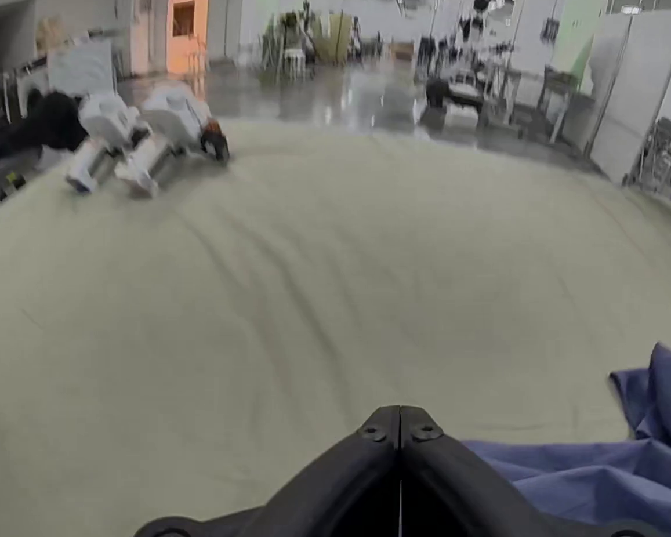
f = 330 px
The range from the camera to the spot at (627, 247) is 17.4 inches.
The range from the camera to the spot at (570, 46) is 99.7 inches.
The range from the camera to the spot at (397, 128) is 109.2 inches.
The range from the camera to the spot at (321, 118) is 113.9 inches.
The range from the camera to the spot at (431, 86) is 133.4 inches.
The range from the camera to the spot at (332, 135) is 29.8 inches.
